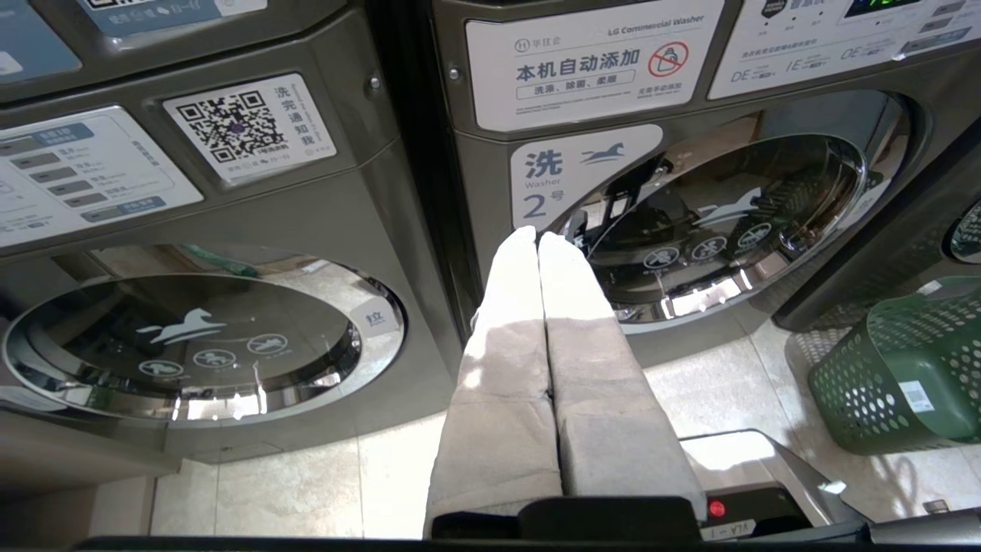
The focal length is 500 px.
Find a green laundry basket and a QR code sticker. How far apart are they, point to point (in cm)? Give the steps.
Green laundry basket: pixel (894, 382), depth ≈ 90.2 cm
QR code sticker: pixel (230, 119), depth ≈ 37.5 cm
Difference in the image plane ≈ 97.4 cm
Depth difference = 90.2 - 37.5 = 52.7 cm
Straight-line distance = √(difference in the image plane² + depth difference²) = √(97.4² + 52.7²) = 110.7 cm
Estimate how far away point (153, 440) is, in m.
0.946
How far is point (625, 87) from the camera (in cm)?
42.5
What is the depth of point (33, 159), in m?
0.353
